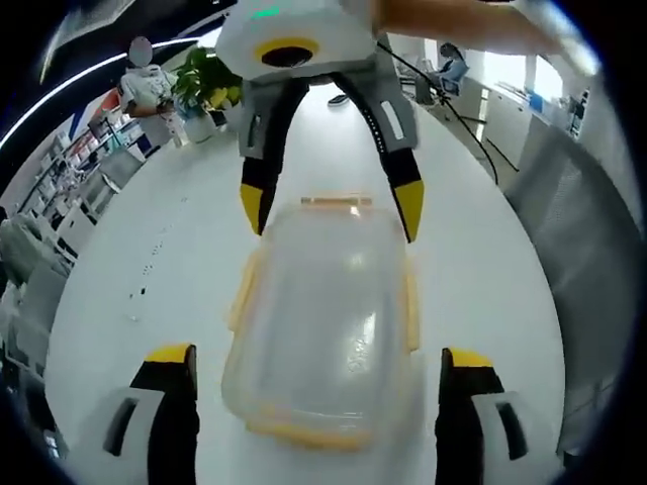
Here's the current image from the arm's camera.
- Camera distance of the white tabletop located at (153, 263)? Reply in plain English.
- Approximately 280mm.
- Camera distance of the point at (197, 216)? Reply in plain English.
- Approximately 328mm.
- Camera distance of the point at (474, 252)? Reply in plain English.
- Approximately 207mm.
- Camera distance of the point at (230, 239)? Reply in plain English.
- Approximately 277mm.
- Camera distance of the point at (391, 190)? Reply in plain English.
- Approximately 128mm.
